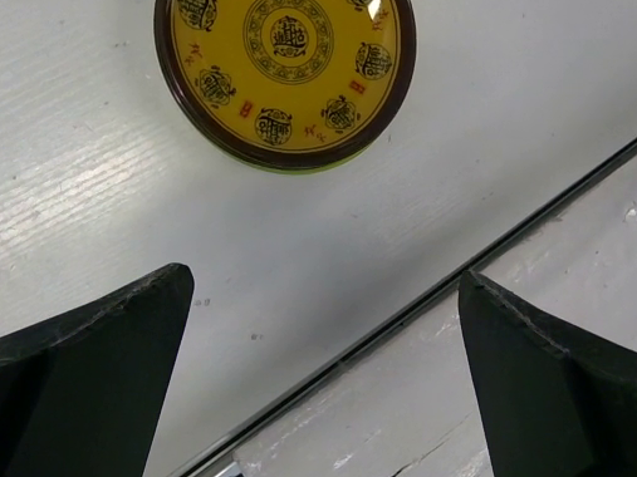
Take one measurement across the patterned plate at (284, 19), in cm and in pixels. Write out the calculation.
True size ≈ 15.1 cm
Edges: (157, 43), (415, 43)
Apparent size = 415 - 157 = 258 px
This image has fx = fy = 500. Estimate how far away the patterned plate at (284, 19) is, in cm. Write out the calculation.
Distance = focal length * true size / apparent size = 500 * 15.1 / 258 = 29.3 cm
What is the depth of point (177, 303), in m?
0.140
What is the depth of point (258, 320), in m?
0.318
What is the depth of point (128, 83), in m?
0.281
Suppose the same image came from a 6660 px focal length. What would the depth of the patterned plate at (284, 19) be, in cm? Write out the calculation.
Distance = focal length * true size / apparent size = 6660 * 15.1 / 258 = 389.8 cm
